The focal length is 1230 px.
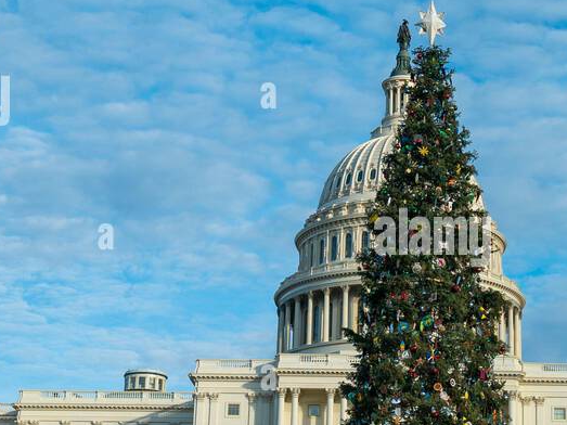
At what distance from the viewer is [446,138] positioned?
29.7m

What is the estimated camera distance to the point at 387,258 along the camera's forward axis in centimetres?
2881

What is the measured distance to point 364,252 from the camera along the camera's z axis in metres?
30.0

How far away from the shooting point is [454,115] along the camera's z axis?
3017 centimetres

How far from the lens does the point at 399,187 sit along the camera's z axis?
29.3 m

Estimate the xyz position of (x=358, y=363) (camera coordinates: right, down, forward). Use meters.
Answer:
(1.76, 3.56, 28.73)

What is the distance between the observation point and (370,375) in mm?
27837

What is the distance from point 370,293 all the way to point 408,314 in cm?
116

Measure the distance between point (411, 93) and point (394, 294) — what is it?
5.32m

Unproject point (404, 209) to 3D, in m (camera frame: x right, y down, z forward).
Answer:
(2.87, -0.07, 28.94)

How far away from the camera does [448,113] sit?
30.1 meters

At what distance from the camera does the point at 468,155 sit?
29.9 m

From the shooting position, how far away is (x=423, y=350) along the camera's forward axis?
90.2ft

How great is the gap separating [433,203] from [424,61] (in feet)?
12.5

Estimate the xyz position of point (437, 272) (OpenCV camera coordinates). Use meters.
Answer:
(3.58, 1.39, 28.37)
